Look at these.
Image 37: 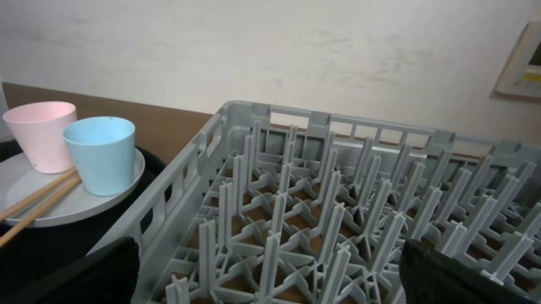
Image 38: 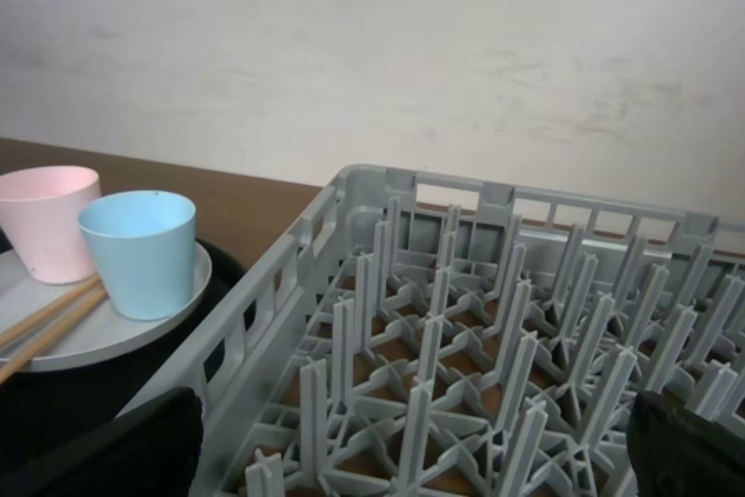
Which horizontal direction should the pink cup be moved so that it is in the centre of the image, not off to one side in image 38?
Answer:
right
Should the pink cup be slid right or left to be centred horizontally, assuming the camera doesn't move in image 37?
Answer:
right
